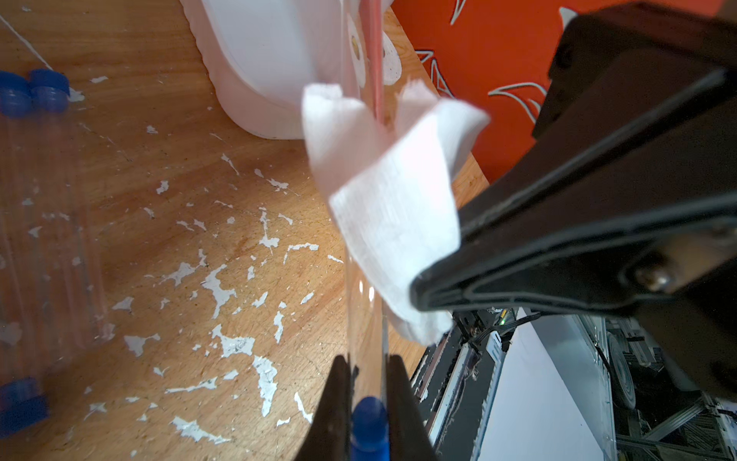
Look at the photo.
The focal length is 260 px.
Pixel (323, 377) is more remote from the camera than pixel (214, 400) by 4.9 cm.
The straight-line distance between pixel (161, 180) and pixel (329, 440) is 21.2 cm.
Comparing pixel (509, 113) and pixel (204, 338), the smaller distance from the camera belongs to pixel (204, 338).
The distance of pixel (204, 338) from pixel (542, 423) is about 51.8 cm.
